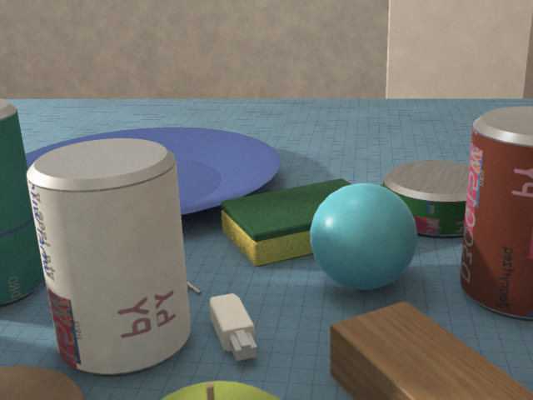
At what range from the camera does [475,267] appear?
1.269 feet

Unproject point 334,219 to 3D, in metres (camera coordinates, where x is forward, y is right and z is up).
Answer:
(0.391, 0.040, -0.012)

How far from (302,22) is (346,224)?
2.52 metres

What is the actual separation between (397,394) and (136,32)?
2.90 metres

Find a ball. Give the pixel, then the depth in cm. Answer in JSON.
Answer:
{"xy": [363, 236], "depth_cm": 38.2}

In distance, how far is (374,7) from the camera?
2691mm

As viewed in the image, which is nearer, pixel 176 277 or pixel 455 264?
pixel 176 277

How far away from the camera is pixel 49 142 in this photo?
0.76 m

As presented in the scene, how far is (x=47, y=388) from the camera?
331 mm

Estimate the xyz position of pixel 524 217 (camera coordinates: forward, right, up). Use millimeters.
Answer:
(355, 139, -10)

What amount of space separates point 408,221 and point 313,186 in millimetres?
139

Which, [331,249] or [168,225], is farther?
[331,249]

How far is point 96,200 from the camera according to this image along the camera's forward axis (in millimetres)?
304

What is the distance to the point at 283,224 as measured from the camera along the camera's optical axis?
0.46 metres

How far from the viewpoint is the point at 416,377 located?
28.5 cm

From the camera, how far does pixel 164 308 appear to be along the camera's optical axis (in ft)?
1.11

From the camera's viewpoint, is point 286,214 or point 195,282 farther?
point 286,214

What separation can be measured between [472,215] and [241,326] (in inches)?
5.84

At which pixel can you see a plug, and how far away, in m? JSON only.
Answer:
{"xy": [233, 326], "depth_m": 0.360}
